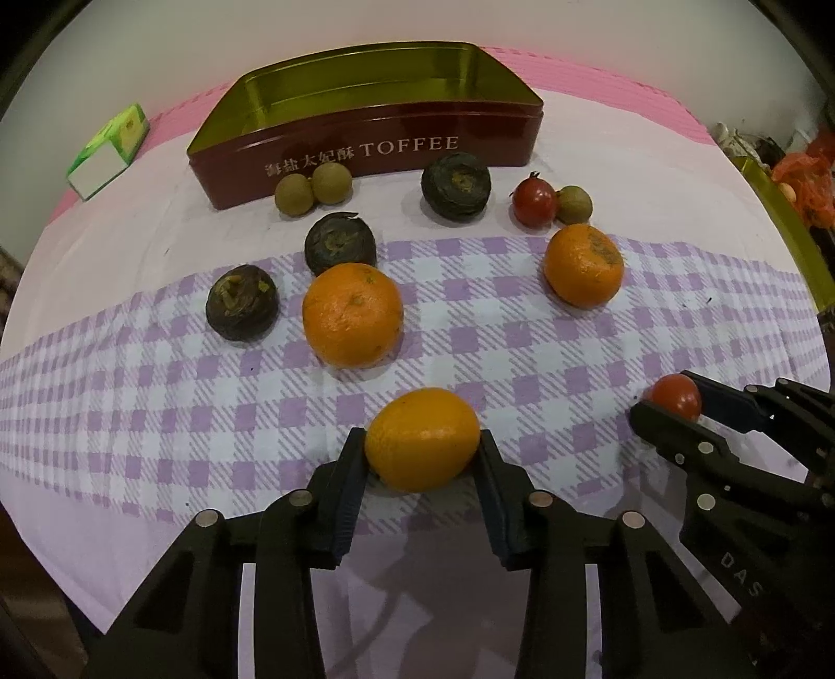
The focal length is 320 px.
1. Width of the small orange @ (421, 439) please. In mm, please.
38 mm
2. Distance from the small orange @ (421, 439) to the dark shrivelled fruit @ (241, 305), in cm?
9.8 cm
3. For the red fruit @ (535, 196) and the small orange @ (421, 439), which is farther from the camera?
the red fruit
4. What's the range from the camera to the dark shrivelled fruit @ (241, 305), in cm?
12.7 cm
